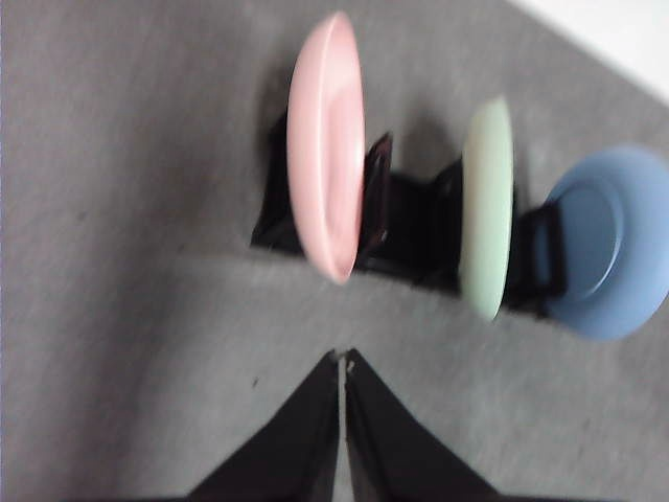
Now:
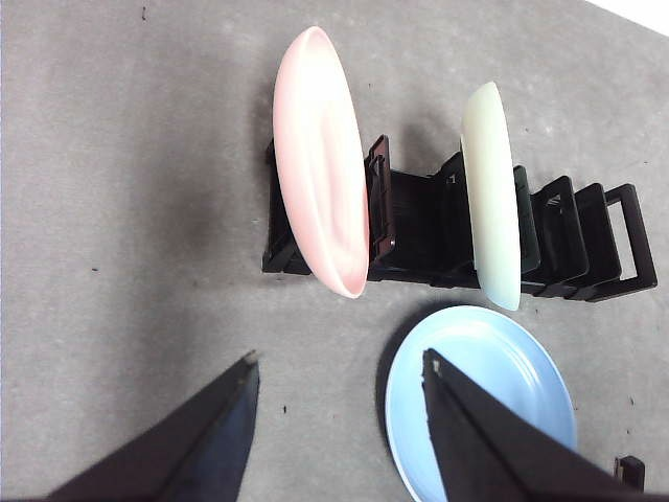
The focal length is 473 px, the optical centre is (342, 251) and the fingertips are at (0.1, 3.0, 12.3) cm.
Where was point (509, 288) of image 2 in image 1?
[490, 297]
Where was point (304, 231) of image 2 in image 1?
[306, 204]
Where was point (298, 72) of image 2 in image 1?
[320, 56]
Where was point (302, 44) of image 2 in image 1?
[328, 30]
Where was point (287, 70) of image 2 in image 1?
[309, 52]
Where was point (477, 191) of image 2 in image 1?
[473, 199]
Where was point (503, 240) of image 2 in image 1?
[492, 248]
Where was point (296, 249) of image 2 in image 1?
[290, 226]
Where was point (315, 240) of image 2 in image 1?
[315, 214]
